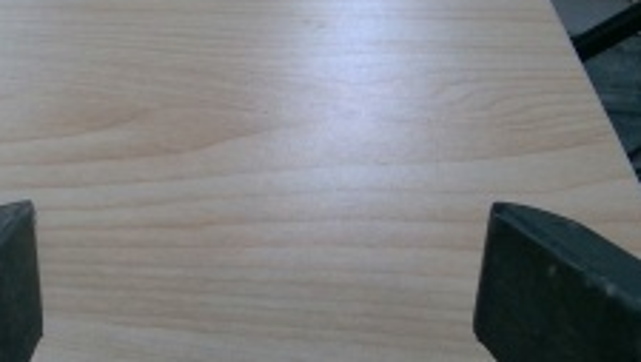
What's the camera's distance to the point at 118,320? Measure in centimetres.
Approximately 13.7 centimetres.
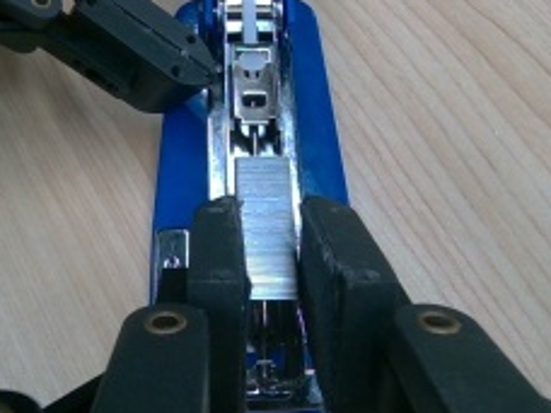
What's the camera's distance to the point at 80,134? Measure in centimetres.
Approximately 16.4 centimetres.
